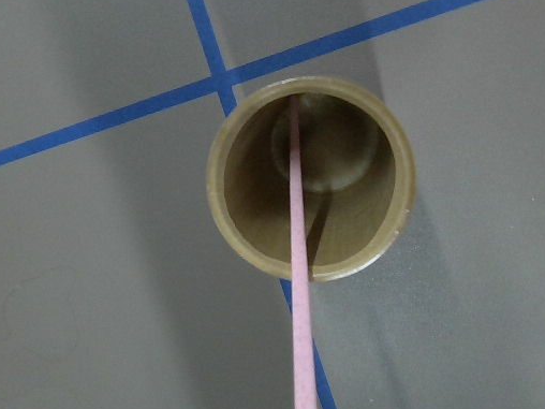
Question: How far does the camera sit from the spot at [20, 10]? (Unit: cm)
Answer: 32.0

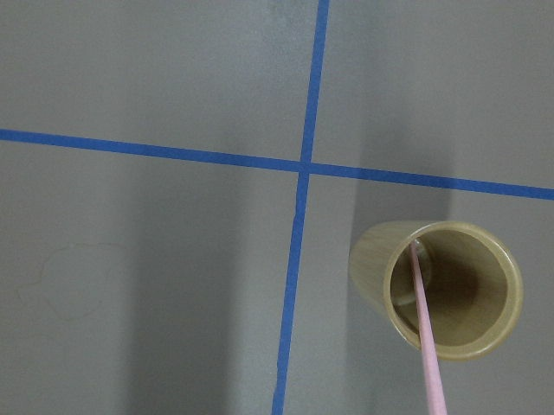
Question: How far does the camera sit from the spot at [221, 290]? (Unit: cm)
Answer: 36.2

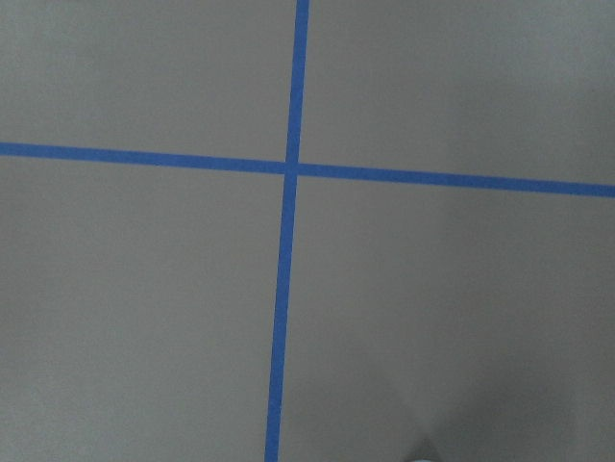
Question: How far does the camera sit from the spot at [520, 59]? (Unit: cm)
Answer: 34.0

